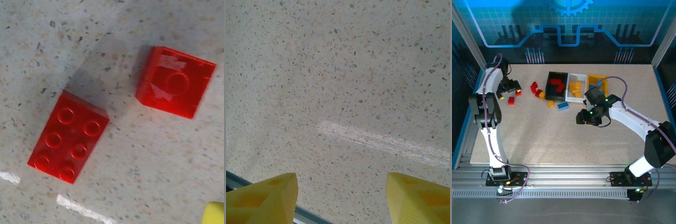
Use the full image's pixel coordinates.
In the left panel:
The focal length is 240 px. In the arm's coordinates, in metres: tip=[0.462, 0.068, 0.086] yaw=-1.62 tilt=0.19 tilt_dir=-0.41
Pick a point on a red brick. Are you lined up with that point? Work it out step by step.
Red brick: pixel (69, 136)
Where the gripper would land: (88, 158)
Error right in the image ≈ -0.011 m
Error up in the image ≈ 0.013 m
Image right, in the arm's axes = (cos(yaw), sin(yaw)) = (cos(-1.62), sin(-1.62)) = (-0.049, -0.999)
Image up, in the arm's axes = (-sin(yaw), cos(yaw)) = (0.999, -0.049)
Move = error right × image right + error up × image up = -0.011 × (-0.049, -0.999) + 0.013 × (0.999, -0.049) = (0.014, 0.010) m
New position = tip + move = (0.462, 0.068) + (0.014, 0.010) = (0.476, 0.078) m
Distance to move = √(0.014² + 0.010²) = 0.017 m
Lined up (within 0.02 m)? 0.017 < 0.02, so yes
